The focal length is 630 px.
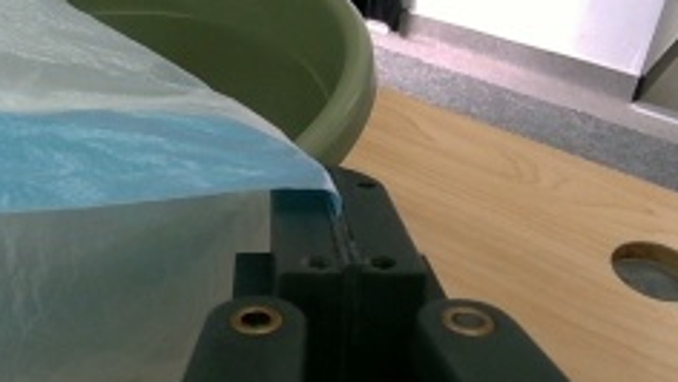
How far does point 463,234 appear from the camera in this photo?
41.3 centimetres

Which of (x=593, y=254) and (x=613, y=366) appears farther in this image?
(x=593, y=254)

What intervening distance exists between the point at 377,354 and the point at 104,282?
0.092 m

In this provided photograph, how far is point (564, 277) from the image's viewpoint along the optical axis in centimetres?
38.6

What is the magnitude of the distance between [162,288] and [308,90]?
11.1 centimetres

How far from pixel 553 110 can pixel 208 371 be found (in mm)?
1774

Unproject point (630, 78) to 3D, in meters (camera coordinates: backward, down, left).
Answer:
(-1.701, -0.291, -0.746)

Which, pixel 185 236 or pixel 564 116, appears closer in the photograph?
pixel 185 236

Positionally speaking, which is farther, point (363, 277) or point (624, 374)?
point (624, 374)

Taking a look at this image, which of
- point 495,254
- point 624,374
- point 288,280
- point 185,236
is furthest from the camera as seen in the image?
point 495,254

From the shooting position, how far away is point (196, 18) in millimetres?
265

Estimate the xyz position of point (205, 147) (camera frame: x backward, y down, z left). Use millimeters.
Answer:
(-115, -8, 25)

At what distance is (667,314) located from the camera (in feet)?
1.200

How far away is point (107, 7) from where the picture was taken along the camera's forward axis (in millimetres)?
271

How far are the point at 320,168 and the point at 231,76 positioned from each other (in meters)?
0.167

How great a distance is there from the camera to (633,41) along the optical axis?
5.491ft

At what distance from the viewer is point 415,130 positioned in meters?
0.507

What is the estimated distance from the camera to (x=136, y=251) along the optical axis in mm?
141

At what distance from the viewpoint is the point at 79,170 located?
106mm

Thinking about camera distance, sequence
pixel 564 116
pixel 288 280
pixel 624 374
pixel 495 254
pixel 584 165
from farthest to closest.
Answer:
1. pixel 564 116
2. pixel 584 165
3. pixel 495 254
4. pixel 624 374
5. pixel 288 280

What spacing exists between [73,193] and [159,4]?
190mm

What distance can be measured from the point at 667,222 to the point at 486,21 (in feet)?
5.035

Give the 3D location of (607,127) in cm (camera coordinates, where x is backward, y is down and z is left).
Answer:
(-165.7, -16.0, -67.0)
